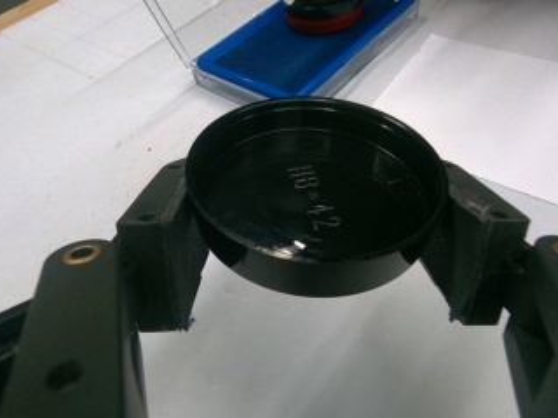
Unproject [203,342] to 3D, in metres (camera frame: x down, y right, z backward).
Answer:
(0.052, -0.029, -0.147)

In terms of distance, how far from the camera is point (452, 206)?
8.8cm

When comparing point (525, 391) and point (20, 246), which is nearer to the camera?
point (525, 391)

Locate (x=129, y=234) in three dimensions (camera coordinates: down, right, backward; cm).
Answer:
(0.5, -3.0, -7.7)

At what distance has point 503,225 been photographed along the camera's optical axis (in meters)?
0.075

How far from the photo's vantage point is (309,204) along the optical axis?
108 mm

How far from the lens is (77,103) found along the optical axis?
0.856 feet

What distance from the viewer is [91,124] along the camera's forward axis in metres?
0.244

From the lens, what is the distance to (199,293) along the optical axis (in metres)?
0.160

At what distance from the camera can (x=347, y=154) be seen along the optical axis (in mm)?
122

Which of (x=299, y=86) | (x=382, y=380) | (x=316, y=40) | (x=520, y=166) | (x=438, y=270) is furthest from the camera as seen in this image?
(x=316, y=40)

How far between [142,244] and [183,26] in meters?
0.281

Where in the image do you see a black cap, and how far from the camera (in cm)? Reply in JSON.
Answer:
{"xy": [316, 197], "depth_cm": 11.0}

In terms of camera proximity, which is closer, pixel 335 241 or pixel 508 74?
pixel 335 241

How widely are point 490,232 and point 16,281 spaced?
195mm

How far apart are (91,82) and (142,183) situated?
0.122 meters

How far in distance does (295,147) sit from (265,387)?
0.085 meters

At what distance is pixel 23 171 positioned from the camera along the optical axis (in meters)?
0.225
